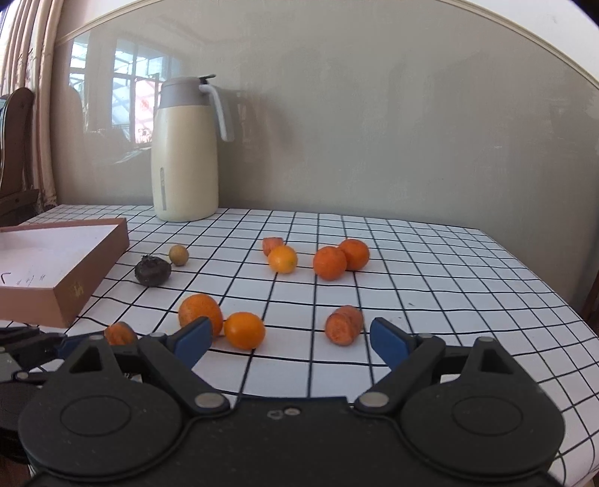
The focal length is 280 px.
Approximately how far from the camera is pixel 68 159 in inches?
23.99

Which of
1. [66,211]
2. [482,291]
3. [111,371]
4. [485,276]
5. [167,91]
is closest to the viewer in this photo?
[111,371]

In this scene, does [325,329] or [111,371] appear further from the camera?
[325,329]

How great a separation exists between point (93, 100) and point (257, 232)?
2.072 feet

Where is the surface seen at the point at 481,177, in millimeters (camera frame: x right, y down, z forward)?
(442, -182, 532)

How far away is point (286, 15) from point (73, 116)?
2.151ft

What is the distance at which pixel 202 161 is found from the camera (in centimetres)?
47.2

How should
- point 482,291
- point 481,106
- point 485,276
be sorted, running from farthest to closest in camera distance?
point 481,106 > point 485,276 > point 482,291

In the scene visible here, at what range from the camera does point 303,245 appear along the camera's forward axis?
16.65 inches

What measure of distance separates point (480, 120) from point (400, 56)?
0.762ft

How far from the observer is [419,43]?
432 mm

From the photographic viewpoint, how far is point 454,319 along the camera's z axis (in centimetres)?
25.9

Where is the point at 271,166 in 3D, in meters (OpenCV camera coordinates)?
(-0.048, -0.190, 0.580)

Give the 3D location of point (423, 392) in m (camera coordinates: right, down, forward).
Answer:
(0.031, 0.033, 0.056)

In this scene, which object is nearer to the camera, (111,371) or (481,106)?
(111,371)

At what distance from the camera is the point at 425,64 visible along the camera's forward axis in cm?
45.2

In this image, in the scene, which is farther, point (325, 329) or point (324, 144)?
point (324, 144)

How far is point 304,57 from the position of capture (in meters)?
0.480

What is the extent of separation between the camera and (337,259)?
1.041 feet

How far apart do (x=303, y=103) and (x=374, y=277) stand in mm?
393

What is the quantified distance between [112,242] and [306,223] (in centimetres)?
33.6

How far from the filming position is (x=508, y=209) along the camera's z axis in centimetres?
55.0

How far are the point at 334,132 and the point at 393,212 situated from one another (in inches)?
8.50
